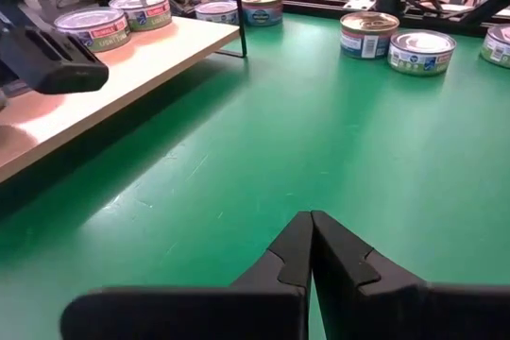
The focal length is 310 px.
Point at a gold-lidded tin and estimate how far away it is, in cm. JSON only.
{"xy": [370, 27], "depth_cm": 44.0}
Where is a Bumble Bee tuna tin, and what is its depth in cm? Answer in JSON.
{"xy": [97, 25], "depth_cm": 39.9}
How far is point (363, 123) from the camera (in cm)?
34.0
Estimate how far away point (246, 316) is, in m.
0.04
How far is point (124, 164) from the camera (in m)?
0.30
